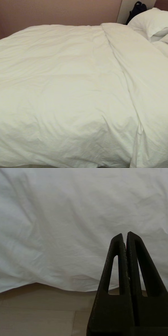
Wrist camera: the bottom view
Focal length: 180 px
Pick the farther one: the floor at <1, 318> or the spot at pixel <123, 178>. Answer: the floor at <1, 318>
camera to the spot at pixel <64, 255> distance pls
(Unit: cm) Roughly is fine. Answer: 46 cm
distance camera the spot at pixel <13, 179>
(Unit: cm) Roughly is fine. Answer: 42 cm
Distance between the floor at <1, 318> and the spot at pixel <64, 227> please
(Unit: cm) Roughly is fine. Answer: 58 cm
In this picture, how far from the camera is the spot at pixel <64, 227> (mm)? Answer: 429 mm
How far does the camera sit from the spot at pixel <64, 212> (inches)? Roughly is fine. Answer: 16 in
